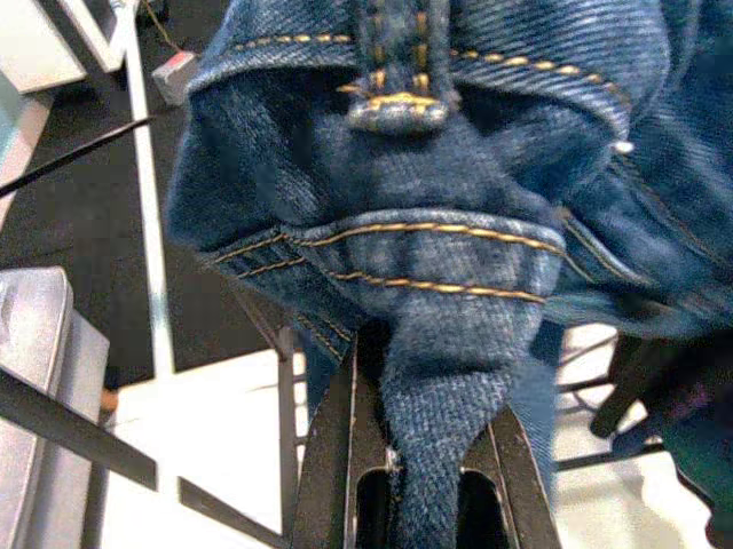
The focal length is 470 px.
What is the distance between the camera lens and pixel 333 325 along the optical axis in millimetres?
111

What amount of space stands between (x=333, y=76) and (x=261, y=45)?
12 millimetres

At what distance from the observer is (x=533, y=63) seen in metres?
0.07

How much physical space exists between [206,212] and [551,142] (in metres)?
0.07

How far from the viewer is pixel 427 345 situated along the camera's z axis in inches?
2.61

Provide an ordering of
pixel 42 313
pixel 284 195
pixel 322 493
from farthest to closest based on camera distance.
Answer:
pixel 42 313
pixel 284 195
pixel 322 493

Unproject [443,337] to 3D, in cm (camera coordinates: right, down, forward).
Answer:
(1.0, 0.9, 6.6)

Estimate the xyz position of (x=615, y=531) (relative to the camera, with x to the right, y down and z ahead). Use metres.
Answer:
(0.372, 0.390, 0.707)

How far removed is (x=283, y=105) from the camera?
76 millimetres

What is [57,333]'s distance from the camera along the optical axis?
76.6 cm

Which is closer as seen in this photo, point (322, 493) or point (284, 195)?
point (322, 493)

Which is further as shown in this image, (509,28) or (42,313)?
(42,313)

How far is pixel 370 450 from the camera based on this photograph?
65mm

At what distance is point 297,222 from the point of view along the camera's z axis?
9.1 centimetres

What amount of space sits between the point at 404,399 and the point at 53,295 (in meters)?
0.89

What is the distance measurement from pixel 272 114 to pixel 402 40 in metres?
0.03

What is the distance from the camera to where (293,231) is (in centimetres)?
9.1

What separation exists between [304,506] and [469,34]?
69 millimetres

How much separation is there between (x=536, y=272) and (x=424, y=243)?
0.66 inches

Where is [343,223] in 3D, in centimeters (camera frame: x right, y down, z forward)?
(-0.5, -0.9, 8.2)

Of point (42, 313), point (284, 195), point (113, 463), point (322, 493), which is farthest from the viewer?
point (42, 313)

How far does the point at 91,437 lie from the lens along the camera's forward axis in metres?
0.29

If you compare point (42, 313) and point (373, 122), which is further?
point (42, 313)
